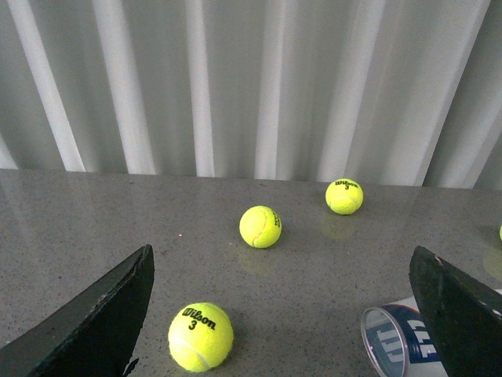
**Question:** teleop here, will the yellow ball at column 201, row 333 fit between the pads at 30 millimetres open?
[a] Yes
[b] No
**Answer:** b

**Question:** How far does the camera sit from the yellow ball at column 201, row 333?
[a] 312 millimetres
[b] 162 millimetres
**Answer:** a

